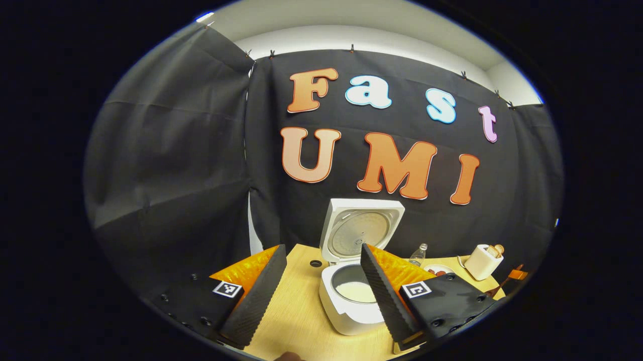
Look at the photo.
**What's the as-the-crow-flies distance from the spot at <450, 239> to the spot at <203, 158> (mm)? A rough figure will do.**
1393mm

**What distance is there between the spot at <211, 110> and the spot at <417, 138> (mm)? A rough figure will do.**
1018mm

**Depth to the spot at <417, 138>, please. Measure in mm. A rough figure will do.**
649mm

